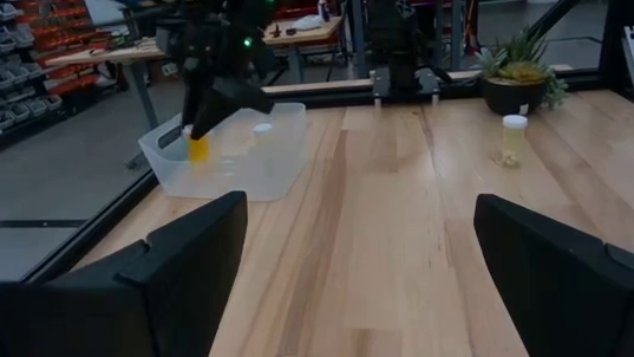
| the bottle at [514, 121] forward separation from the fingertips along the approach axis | 34.5 cm |
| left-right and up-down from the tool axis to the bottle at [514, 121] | right: 20.4 cm, then down: 7.0 cm |
